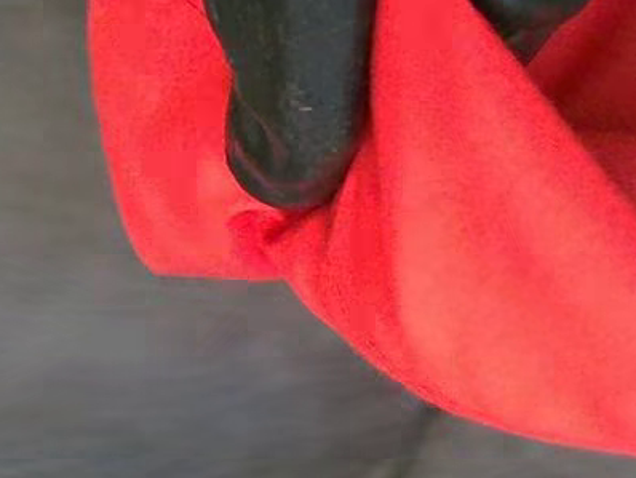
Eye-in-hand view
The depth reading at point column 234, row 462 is 50.0 cm.
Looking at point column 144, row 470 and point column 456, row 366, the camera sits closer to point column 456, row 366.
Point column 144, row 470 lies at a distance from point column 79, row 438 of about 6.5 cm.
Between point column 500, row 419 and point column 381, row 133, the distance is 3.7 cm.
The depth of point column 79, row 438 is 42.6 cm.
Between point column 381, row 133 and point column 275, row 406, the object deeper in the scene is point column 275, row 406.
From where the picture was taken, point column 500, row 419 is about 7.4 cm away.
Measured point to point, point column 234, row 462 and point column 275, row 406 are 6.9 cm apart.
